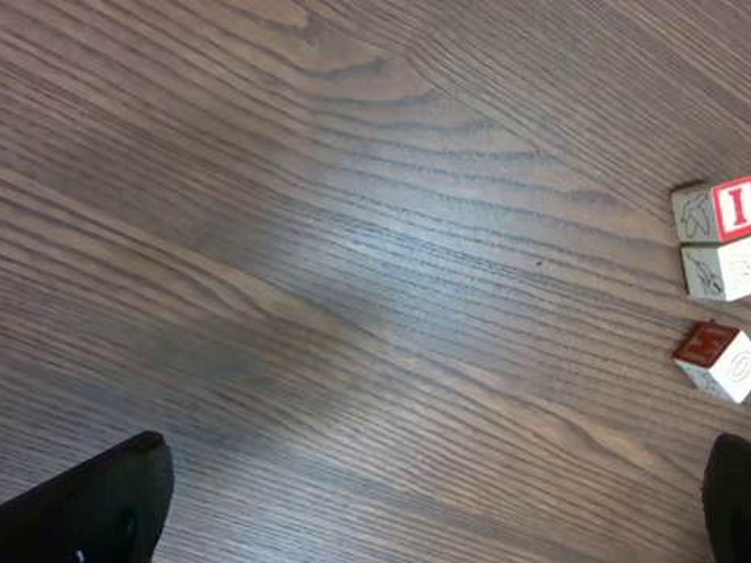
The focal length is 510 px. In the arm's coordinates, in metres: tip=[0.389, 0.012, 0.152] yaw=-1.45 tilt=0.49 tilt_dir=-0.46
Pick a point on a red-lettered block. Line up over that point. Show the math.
Red-lettered block: at (718, 357)
Spot straight below the gripper: (336, 334)
Offset right in the picture ≈ 0.203 m
Offset up in the picture ≈ -0.014 m
Picture right, in the arm's axes = (cos(yaw), sin(yaw)) = (cos(-1.45), sin(-1.45)) = (0.121, -0.993)
Picture up, in the arm's axes = (-sin(yaw), cos(yaw)) = (0.993, 0.121)
Move = offset right · picture right + offset up · picture up = 0.203 · (0.121, -0.993) + (-0.014) · (0.993, 0.121) = (0.011, -0.203) m
New position = tip + move = (0.389, 0.012) + (0.011, -0.203) = (0.400, -0.191) m
Length of the move = √(0.011² + (-0.203)²) = 0.203 m
Lined up to begin with (within 0.02 m)? 0.203 ≥ 0.02, so no
